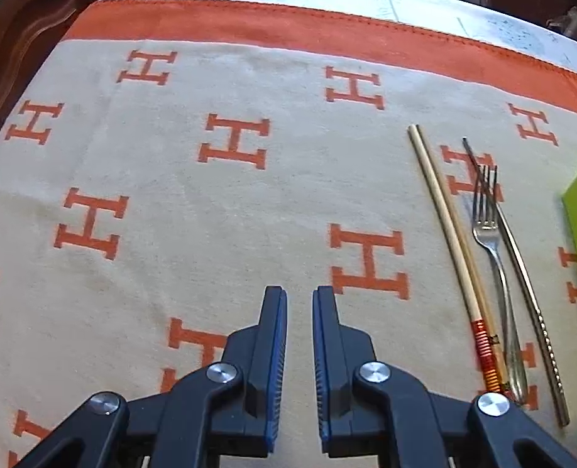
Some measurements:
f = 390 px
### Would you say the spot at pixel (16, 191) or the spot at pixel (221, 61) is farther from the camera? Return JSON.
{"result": "spot at pixel (221, 61)"}

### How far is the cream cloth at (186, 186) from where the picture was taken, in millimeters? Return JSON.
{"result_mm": 239}

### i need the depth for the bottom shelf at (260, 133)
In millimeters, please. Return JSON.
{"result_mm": null}

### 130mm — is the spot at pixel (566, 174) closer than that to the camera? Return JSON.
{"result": false}

